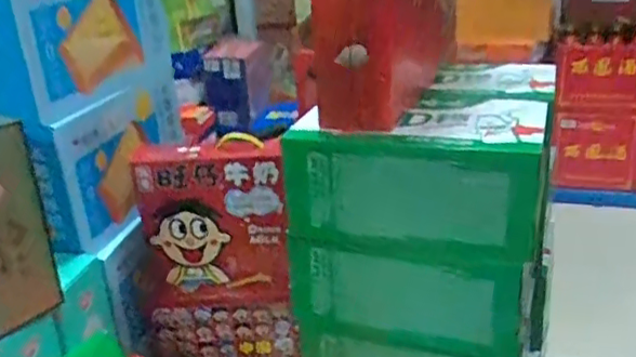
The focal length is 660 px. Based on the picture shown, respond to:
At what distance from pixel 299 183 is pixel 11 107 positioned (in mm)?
493

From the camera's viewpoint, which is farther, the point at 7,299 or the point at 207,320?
the point at 207,320

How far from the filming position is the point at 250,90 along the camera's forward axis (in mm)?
2413

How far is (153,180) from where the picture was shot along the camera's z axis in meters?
1.18

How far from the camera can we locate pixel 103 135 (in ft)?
3.63

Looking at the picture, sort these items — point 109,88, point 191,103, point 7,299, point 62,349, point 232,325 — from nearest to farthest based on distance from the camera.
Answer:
point 7,299 → point 62,349 → point 109,88 → point 232,325 → point 191,103

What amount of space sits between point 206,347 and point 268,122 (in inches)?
56.34

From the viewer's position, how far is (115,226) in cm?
119.6

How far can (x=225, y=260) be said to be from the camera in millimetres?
1260

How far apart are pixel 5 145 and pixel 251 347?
0.63 meters

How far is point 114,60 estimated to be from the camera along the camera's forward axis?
3.753 ft

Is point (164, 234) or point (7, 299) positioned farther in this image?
point (164, 234)

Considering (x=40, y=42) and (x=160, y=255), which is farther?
(x=160, y=255)

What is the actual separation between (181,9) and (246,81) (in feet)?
1.10

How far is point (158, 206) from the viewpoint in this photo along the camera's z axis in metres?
1.21

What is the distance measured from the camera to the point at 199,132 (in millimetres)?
2362

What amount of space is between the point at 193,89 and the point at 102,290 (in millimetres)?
1289

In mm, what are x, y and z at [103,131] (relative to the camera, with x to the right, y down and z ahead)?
(-360, -79, 1098)

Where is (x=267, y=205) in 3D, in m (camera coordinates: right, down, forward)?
(-0.090, 0.048, 1.179)

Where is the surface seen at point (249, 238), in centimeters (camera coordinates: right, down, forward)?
(-12.9, 11.3, 123.1)

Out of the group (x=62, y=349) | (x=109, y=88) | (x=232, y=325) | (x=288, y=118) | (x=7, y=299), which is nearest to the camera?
(x=7, y=299)

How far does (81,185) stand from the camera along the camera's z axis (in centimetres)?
110.5

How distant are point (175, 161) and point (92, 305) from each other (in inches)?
10.94
